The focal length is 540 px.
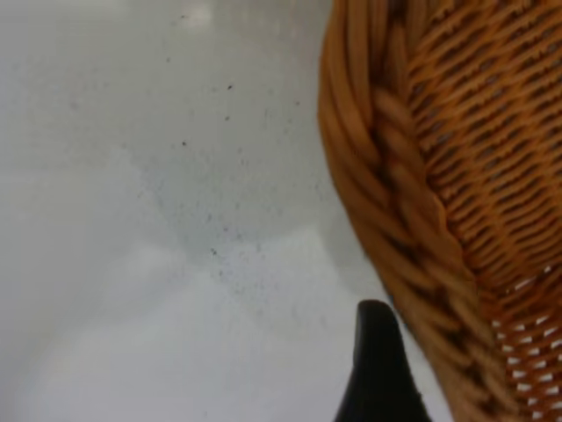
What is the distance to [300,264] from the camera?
215 mm

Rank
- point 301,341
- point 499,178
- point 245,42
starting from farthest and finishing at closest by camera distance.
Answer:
point 301,341, point 499,178, point 245,42

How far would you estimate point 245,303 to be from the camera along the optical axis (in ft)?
0.712

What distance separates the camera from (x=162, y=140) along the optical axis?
18.2 cm

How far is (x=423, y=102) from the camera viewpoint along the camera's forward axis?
18.2 centimetres

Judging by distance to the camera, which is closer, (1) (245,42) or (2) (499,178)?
(1) (245,42)

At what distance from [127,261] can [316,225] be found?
2.83 inches

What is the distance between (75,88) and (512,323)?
7.28 inches

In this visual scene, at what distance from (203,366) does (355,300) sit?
69mm

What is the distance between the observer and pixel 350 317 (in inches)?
9.13

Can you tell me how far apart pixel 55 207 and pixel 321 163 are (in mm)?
94

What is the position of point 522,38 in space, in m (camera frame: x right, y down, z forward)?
(0.076, -0.058, 0.176)

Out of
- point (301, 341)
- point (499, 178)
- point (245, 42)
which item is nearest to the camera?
point (245, 42)

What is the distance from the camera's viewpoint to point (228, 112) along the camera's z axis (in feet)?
0.601

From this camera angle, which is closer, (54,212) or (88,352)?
(54,212)

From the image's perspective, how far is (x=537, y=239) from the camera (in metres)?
0.209

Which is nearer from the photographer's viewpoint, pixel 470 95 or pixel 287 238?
pixel 470 95

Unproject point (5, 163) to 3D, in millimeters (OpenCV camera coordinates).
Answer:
(-90, -17, 174)

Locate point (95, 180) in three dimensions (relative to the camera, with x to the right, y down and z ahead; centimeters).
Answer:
(-6.5, -1.2, 18.3)

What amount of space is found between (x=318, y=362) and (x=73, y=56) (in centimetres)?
15.6

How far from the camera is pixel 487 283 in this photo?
216 mm

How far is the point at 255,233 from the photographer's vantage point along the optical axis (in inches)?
8.05

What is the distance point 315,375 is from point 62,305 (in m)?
0.111
